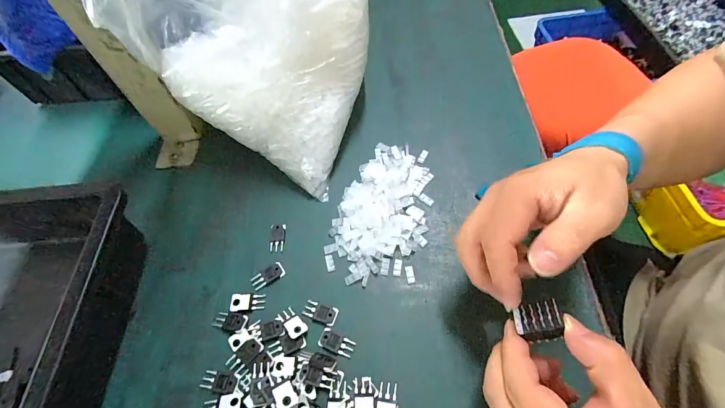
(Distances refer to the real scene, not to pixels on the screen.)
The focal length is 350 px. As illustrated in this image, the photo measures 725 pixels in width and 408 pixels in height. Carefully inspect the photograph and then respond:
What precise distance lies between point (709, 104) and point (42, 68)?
70.1 centimetres

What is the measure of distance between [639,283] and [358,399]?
0.359 m

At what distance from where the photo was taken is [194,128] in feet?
1.430

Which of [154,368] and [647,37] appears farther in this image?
[647,37]

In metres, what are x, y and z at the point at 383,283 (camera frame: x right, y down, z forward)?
(0.020, 0.073, 0.321)

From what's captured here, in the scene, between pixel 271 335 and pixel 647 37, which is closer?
pixel 271 335

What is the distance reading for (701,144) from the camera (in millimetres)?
290

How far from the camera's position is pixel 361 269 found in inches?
12.83

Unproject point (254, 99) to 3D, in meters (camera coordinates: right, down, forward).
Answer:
(-0.108, -0.105, 0.349)

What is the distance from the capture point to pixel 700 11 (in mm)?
1289

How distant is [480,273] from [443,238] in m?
0.099

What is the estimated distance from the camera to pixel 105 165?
425mm

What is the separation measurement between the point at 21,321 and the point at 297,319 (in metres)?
0.259

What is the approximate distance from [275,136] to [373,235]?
0.474 feet

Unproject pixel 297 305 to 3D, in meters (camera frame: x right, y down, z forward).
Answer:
(-0.059, 0.092, 0.315)

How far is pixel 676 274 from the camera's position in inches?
14.43

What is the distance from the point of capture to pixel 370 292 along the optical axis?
31.7 centimetres

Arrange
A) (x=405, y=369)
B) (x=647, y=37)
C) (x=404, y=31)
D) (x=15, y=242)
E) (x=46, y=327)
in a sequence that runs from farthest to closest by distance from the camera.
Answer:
(x=647, y=37) > (x=404, y=31) > (x=15, y=242) > (x=46, y=327) > (x=405, y=369)

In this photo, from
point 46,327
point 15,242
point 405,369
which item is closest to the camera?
point 405,369

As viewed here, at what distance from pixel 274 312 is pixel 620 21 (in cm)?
170.1

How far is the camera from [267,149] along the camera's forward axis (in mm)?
371

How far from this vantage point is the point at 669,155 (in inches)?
11.22

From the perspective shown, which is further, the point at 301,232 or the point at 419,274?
the point at 301,232
